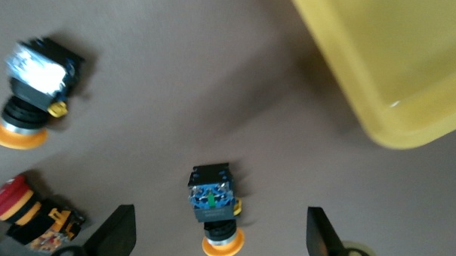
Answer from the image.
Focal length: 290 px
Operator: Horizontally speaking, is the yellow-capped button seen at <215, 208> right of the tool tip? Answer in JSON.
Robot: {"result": false}
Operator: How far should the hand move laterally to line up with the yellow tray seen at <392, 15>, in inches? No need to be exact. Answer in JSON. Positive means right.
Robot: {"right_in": 5}
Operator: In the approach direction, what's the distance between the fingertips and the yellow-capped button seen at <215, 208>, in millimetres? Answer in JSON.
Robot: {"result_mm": 72}
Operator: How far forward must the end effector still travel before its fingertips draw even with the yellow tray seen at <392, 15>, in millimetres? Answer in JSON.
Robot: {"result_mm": 58}
